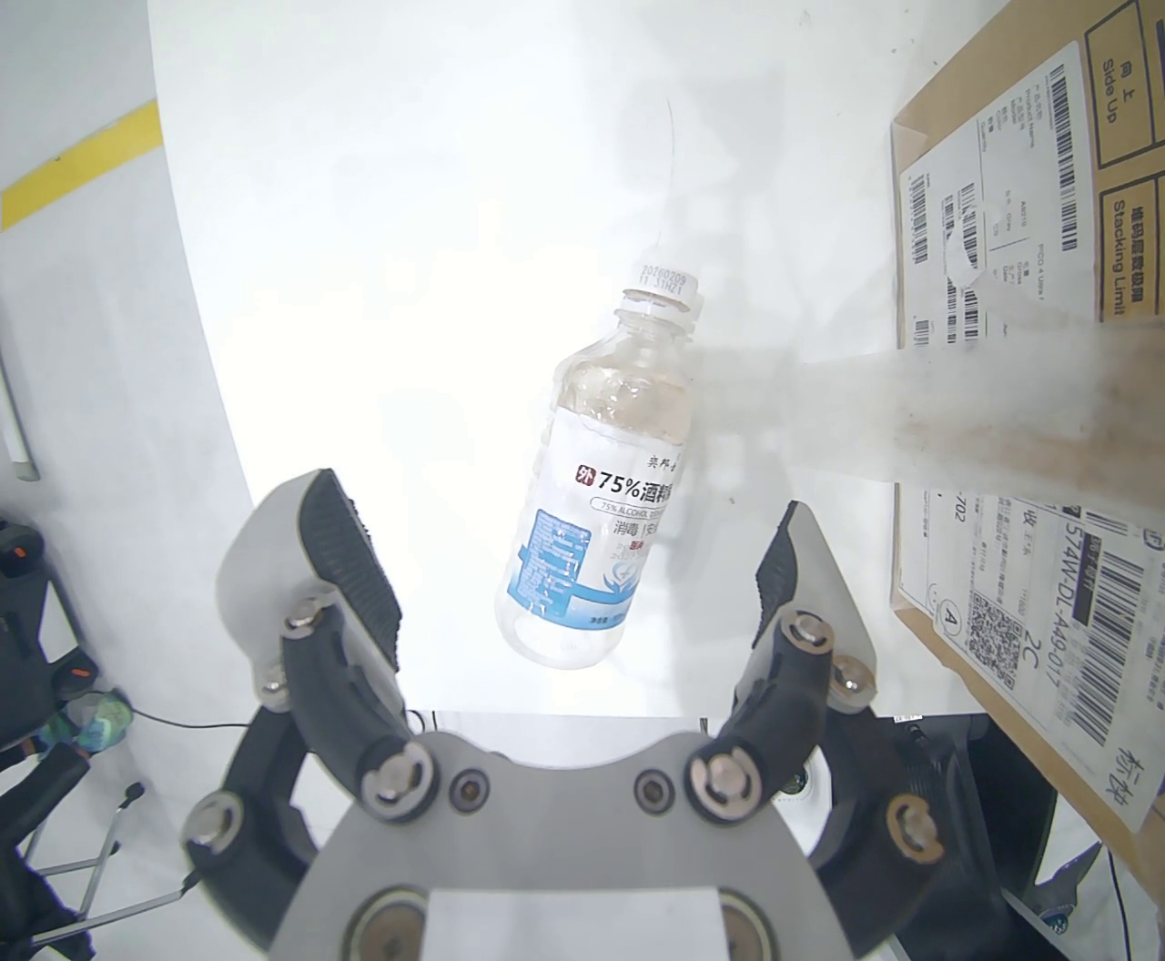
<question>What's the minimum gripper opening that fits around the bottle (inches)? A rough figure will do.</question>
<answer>About 2 inches.</answer>
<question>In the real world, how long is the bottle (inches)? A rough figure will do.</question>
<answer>I'd put the bottle at 7 inches.</answer>
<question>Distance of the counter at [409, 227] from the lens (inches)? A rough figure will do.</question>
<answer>Approximately 9 inches.</answer>
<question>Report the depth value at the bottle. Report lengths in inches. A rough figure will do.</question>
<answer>The depth is 7 inches.</answer>
